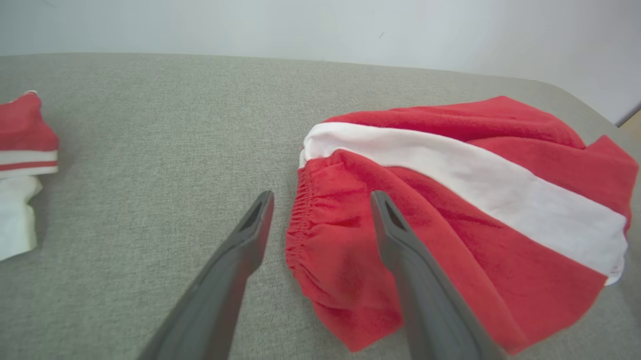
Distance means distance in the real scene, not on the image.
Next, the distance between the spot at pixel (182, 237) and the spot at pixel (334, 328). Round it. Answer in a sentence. The direct distance between the spot at pixel (182, 237) and the spot at pixel (334, 328) works out to 4 inches.
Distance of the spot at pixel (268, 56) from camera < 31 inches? yes
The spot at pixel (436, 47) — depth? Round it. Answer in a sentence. Along the camera's viewing axis, the spot at pixel (436, 47) is 21 inches out.
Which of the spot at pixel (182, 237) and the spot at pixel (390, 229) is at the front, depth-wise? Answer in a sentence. In this photo, of the spot at pixel (182, 237) and the spot at pixel (390, 229), the one closer to the camera is the spot at pixel (390, 229).
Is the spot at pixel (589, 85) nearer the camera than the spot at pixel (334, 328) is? no
